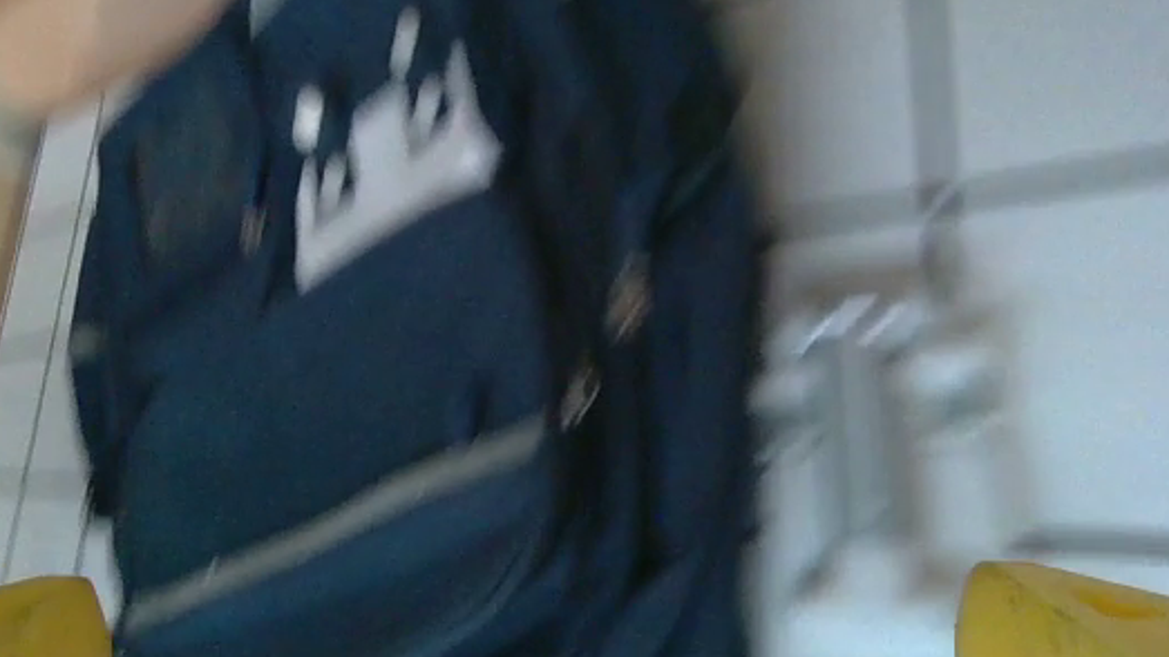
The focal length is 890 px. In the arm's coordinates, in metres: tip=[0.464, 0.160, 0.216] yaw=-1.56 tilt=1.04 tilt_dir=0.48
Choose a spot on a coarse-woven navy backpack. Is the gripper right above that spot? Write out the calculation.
Coarse-woven navy backpack: at (414, 338)
Going straight down, the gripper lands at: (973, 644)
Gap right in the image ≈ -0.144 m
Gap up in the image ≈ 0.103 m
Image right, in the arm's axes = (cos(yaw), sin(yaw)) = (cos(-1.56), sin(-1.56)) = (0.011, -1.000)
Image up, in the arm's axes = (-sin(yaw), cos(yaw)) = (1.000, 0.011)
Move = gap right × image right + gap up × image up = -0.144 × (0.011, -1.000) + 0.103 × (1.000, 0.011) = (0.101, 0.145) m
New position = tip + move = (0.464, 0.160) + (0.101, 0.145) = (0.565, 0.305) m
Distance to move = √(0.101² + 0.145²) = 0.177 m
Lined up (within 0.02 m)? 0.177 ≥ 0.02, so no
